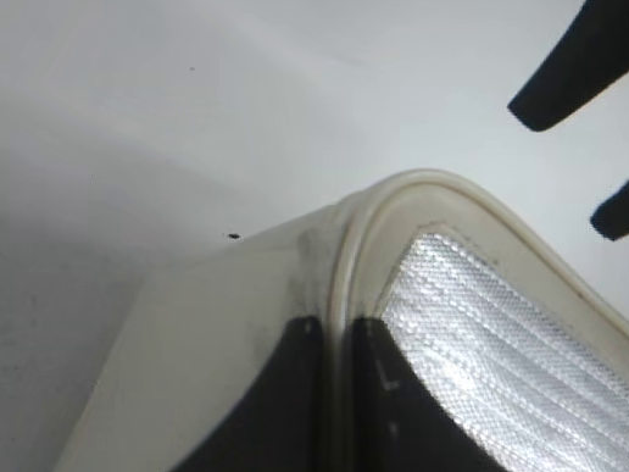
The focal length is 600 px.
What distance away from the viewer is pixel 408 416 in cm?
8.4

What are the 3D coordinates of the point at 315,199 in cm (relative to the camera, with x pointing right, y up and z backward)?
(0.0, 1.9, -30.4)

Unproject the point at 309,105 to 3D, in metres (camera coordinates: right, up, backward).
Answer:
(-0.003, 0.070, -0.319)

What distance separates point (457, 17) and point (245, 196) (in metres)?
0.202

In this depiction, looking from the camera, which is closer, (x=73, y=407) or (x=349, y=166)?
(x=73, y=407)

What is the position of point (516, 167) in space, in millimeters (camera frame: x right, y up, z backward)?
(124, 42, -366)

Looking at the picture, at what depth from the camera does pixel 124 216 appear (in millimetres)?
263

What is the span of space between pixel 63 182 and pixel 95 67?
0.059m

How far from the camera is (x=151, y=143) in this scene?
0.278m

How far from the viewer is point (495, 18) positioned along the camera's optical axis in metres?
0.401

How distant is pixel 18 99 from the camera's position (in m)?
0.259

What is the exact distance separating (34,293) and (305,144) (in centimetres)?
14.5

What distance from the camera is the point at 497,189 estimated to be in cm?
35.4

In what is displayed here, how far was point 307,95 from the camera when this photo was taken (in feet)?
1.052

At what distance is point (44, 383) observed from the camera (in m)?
0.233

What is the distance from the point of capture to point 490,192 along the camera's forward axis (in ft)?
1.148

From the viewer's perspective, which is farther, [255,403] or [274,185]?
[274,185]

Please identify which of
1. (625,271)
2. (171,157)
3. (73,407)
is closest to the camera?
(73,407)

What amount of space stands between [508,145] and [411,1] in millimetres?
110

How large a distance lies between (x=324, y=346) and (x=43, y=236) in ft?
0.588

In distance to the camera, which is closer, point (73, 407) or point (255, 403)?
point (255, 403)

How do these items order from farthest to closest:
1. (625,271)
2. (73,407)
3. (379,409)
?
(625,271)
(73,407)
(379,409)

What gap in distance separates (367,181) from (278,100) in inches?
2.51
